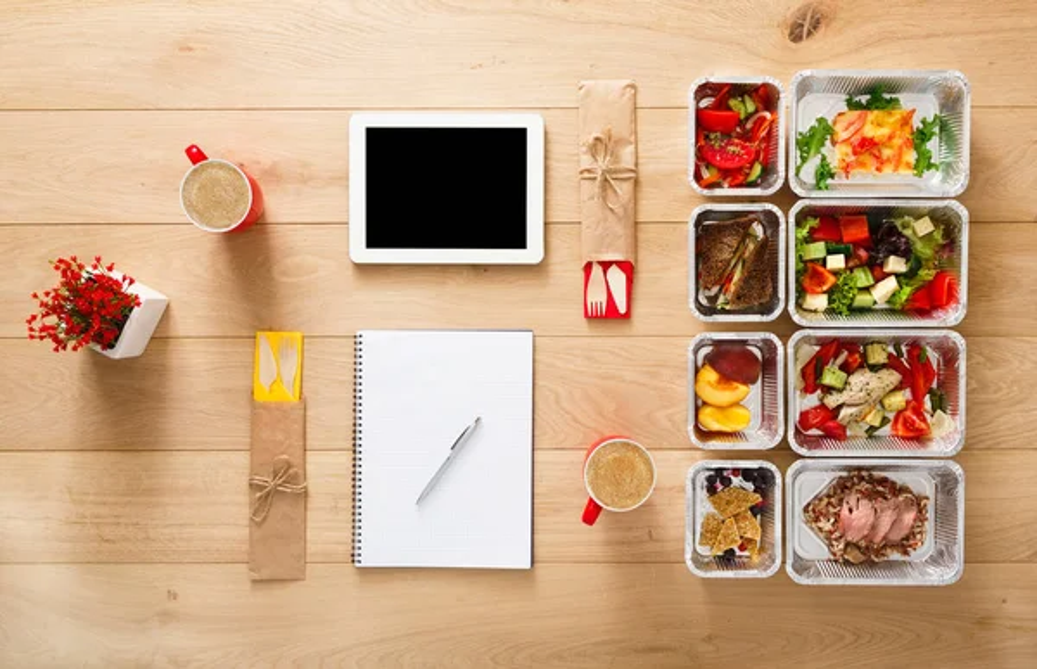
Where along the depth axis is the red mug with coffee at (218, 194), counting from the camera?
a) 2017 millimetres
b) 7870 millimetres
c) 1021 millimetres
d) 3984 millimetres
c) 1021 millimetres

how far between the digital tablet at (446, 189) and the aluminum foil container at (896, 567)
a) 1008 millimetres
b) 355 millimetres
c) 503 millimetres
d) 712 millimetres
d) 712 millimetres

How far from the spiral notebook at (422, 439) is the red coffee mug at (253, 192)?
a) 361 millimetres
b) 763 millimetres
a) 361 millimetres

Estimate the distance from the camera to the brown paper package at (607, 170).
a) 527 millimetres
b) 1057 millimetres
b) 1057 millimetres

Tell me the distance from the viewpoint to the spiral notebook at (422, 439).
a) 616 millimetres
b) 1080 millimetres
b) 1080 millimetres

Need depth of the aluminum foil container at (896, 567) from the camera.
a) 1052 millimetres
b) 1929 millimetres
a) 1052 millimetres

